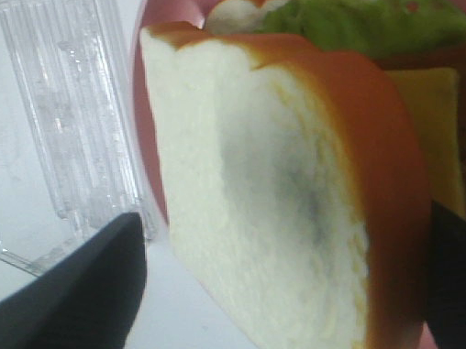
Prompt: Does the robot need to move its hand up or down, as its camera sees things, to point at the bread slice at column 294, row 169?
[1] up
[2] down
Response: 1

